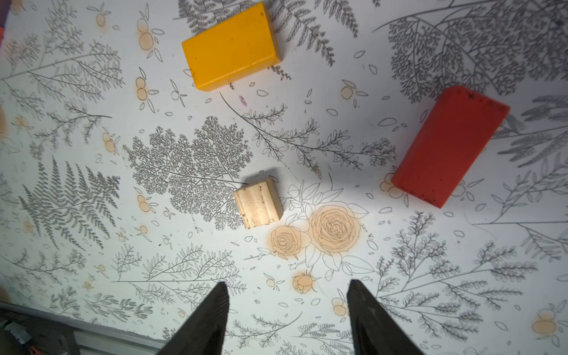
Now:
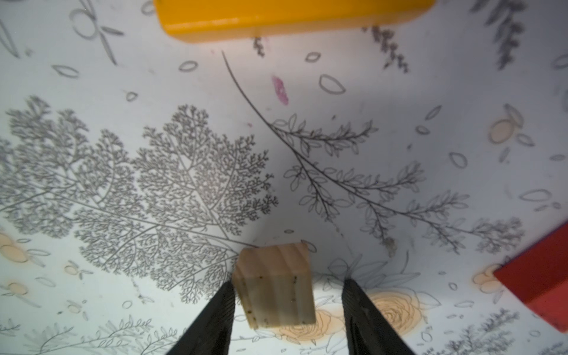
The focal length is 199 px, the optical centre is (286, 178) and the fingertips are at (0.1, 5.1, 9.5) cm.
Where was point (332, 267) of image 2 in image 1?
[290, 192]
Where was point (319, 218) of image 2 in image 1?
[274, 160]
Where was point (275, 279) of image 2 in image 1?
[251, 189]
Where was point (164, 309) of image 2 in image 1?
[208, 236]
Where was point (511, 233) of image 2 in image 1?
[386, 149]
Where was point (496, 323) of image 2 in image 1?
[419, 225]
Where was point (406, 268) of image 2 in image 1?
[333, 186]
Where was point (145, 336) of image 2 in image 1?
[199, 260]
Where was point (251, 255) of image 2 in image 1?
[244, 187]
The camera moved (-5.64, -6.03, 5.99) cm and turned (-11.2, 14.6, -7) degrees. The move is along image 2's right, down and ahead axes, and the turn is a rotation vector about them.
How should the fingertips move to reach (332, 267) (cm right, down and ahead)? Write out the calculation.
Same point in image 1: (290, 192)
Lens distortion: small
Corrected for the turn = (290, 192) rotated by (11.2, -14.6, 7) degrees = (239, 150)
Disparity in y = 150 - 267 = -117 px
Pixels from centre = 150 - 178 = -28 px
Depth = (focal length · move down - pixels from centre · move ahead) / disparity = (199 · (-6.03) - (-28) · 5.99) / (-117) = (-1199.97 - (-167.72)) / (-117) = -1032.25 / (-117) = 8.8 cm
Right of the camera ≈ 2.0 cm
Down from the camera ≈ 3.7 cm
Offset = (right, down, depth) - fingertips = (2.0, 3.7, 8.8) - (0.1, 5.1, 9.5) = (1.9, -1.4, -0.7) cm
Between the fingers? maybe
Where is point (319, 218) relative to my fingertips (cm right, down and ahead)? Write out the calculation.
Same point in image 1: (274, 160)
Lens distortion: small
Corrected for the turn = (274, 160) rotated by (11.2, -14.6, 7) degrees = (225, 113)
Disparity in y = 113 - 218 = -105 px
Pixels from centre = 113 - 178 = -65 px
Depth = (focal length · move down - pixels from centre · move ahead) / disparity = (199 · (-6.03) - (-65) · 5.99) / (-105) = (-1199.97 - (-389.35)) / (-105) = -810.62 / (-105) = 7.7 cm
Right of the camera ≈ 1.3 cm
Down from the camera ≈ 1.4 cm
Offset = (right, down, depth) - fingertips = (1.3, 1.4, 7.7) - (0.1, 5.1, 9.5) = (1.2, -3.7, -1.8) cm
Between the fingers? no
